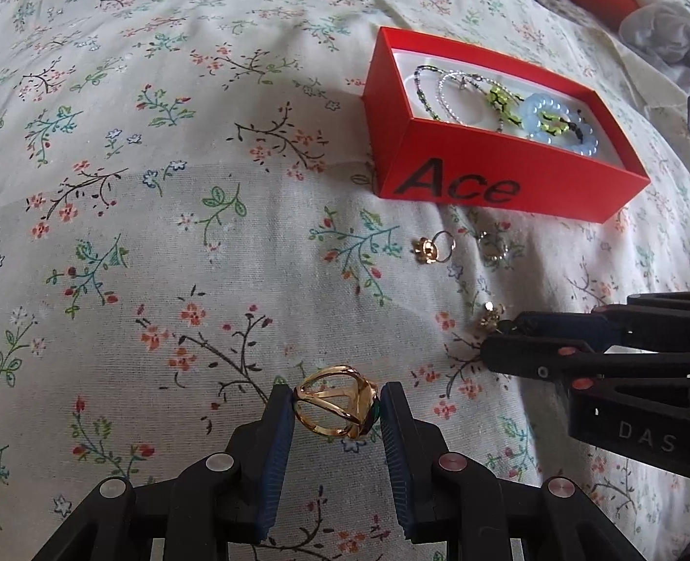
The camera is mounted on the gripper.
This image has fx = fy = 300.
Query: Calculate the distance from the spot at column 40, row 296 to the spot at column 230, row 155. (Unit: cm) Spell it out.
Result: Twelve centimetres.
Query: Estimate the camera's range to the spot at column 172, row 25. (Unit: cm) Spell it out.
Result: Twenty-three centimetres.
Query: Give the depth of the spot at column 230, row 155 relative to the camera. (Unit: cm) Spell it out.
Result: Seventeen centimetres.
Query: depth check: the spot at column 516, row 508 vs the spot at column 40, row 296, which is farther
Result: The spot at column 40, row 296.
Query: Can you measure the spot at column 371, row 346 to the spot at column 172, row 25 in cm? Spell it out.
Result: Thirty-one centimetres.
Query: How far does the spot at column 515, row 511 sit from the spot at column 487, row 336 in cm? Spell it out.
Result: Twelve centimetres.
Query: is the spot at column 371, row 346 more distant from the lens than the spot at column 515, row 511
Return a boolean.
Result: True
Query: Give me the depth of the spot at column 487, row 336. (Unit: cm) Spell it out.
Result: Seventeen centimetres.
